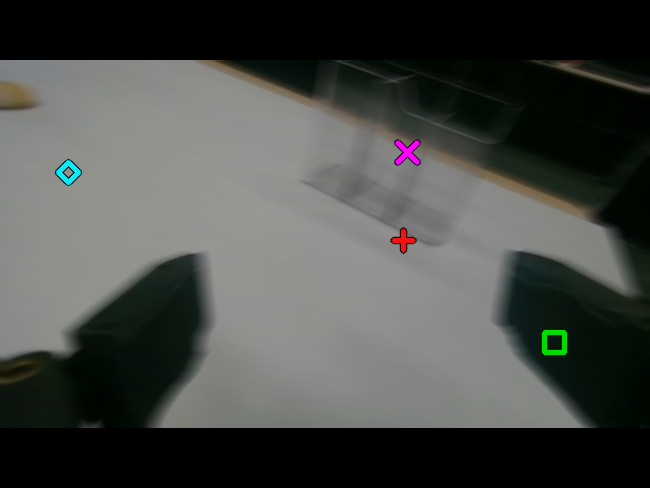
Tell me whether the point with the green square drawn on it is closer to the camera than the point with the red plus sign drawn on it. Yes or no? Yes
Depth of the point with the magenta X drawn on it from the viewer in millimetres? 232 mm
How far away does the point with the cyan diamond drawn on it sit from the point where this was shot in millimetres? 234 mm
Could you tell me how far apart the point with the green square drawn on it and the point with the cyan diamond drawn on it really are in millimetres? 292 mm
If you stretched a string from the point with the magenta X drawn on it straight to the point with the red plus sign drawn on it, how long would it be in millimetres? 66 mm
